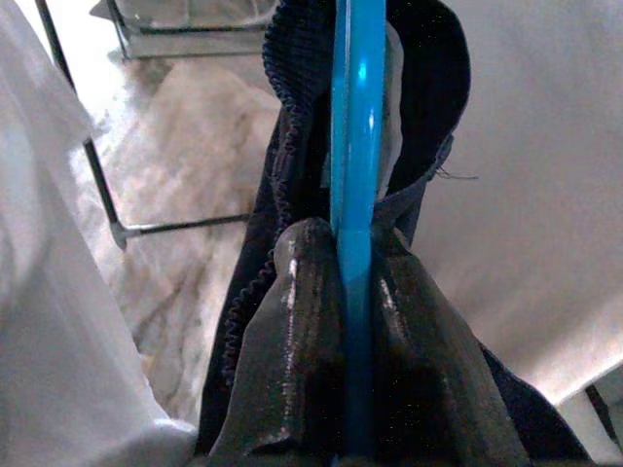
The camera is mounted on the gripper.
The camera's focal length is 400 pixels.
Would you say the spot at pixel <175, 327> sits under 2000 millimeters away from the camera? yes
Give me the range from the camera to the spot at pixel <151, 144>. 1067 millimeters or so.
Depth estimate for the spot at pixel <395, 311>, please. The depth is 63 millimeters.
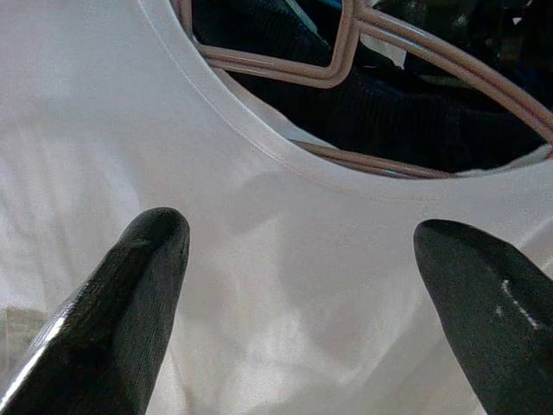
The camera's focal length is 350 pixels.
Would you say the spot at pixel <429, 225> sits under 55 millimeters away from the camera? no
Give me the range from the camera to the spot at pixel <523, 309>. 62 millimeters or so.
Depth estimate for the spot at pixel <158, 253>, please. The depth is 75 millimeters.
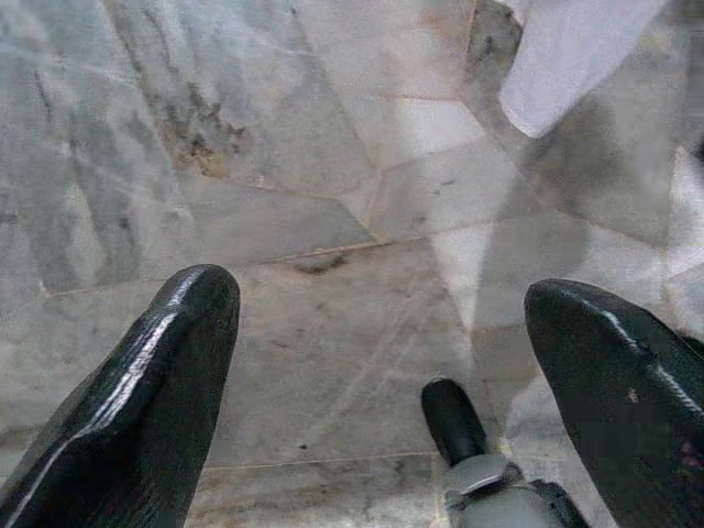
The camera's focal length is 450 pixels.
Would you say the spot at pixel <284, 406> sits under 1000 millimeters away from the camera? yes
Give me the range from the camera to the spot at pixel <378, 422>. 670 millimeters or so.
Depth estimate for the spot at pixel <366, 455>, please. The depth is 666 millimeters.
